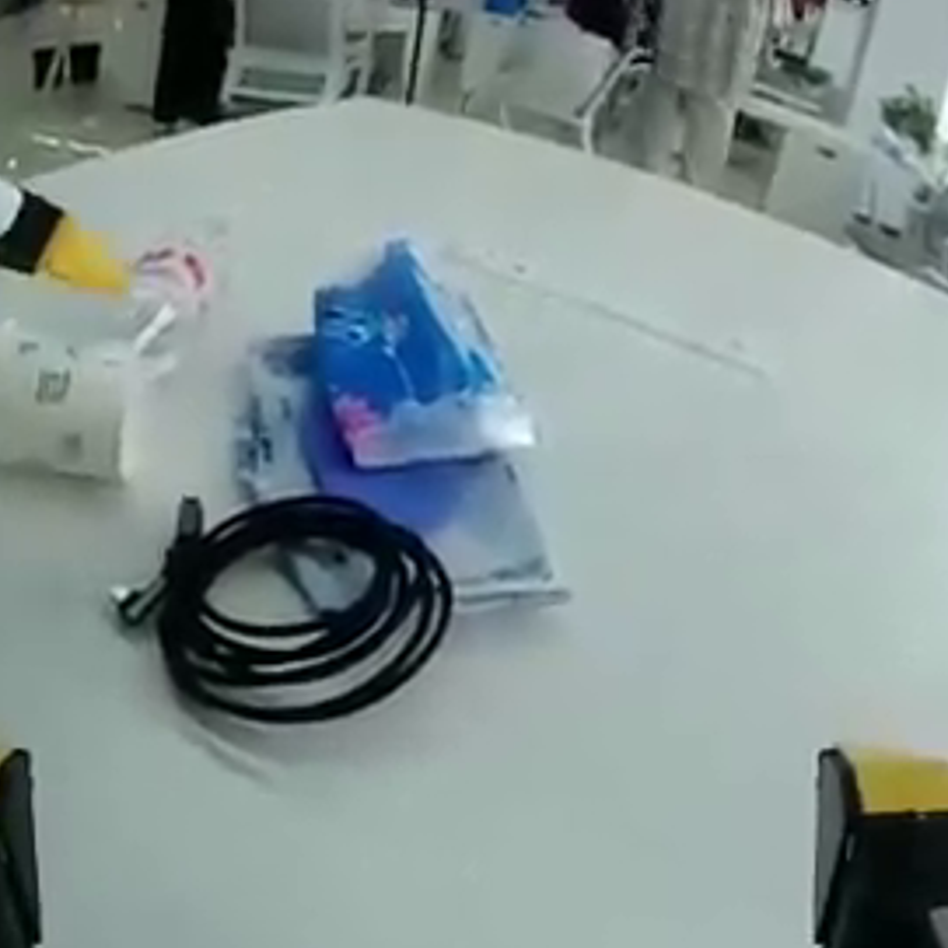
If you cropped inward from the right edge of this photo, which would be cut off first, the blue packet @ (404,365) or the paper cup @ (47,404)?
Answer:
The blue packet.
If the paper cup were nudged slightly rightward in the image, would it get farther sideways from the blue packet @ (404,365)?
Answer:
No.
